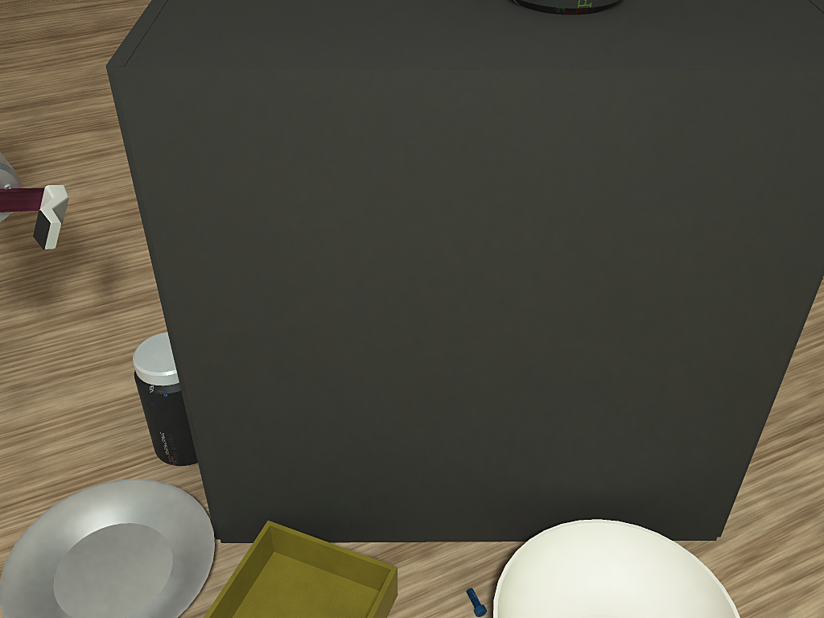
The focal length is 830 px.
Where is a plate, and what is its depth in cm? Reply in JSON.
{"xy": [111, 555], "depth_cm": 67.2}
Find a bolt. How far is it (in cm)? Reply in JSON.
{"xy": [476, 603], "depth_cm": 63.7}
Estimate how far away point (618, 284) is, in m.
0.523
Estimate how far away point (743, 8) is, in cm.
51.1
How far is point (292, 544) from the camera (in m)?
0.659
